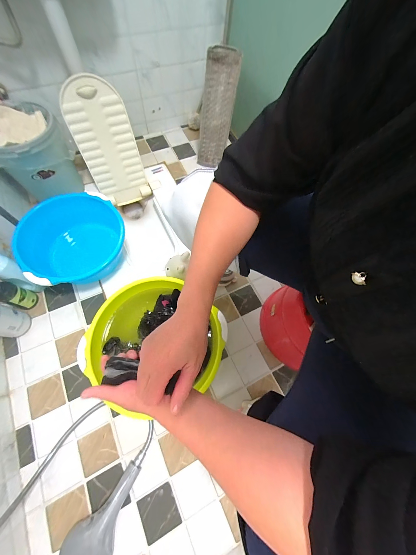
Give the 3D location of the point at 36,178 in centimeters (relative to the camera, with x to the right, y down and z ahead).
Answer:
(-61.6, -35.6, 74.3)

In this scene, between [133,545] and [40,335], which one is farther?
[40,335]

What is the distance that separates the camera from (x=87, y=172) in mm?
1009

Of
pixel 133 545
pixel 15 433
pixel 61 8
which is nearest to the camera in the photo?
pixel 133 545

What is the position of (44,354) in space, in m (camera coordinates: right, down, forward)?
(-0.528, 0.248, 0.673)

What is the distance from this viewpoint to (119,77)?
88.7 centimetres

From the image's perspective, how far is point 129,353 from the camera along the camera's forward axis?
0.347 m

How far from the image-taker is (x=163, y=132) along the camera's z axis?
1.168 meters

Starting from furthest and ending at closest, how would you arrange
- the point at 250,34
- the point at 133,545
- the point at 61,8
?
the point at 250,34 > the point at 61,8 > the point at 133,545

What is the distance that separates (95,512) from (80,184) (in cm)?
111.9

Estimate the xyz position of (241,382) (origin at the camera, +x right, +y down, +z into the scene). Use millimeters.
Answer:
(111, 342, 683)

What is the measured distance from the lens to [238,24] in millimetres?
792

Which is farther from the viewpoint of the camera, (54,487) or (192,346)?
(54,487)

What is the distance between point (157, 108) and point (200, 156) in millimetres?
336

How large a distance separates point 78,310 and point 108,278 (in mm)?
151

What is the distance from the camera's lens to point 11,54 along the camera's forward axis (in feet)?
2.300

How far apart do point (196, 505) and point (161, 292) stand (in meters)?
0.582

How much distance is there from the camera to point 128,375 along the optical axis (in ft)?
1.021

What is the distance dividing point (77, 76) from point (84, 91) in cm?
4.8

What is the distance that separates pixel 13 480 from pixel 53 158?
0.956 metres

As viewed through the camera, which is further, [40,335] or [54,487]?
[40,335]

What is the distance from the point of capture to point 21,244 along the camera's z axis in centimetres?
69.8

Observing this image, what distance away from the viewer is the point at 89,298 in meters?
0.762
